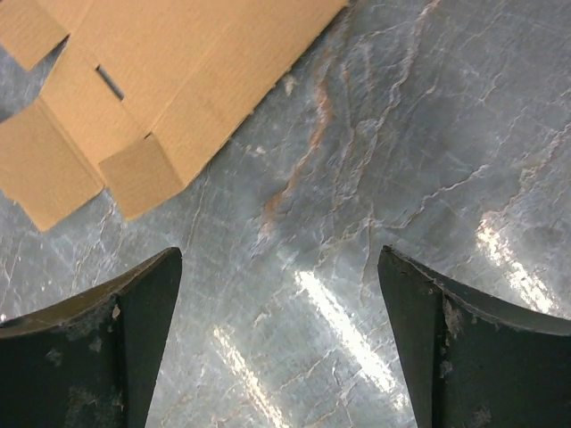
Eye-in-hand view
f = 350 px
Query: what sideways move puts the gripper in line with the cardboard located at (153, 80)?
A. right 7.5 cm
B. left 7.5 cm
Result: B
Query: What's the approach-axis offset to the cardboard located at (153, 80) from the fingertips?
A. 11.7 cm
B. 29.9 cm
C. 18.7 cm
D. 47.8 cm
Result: A
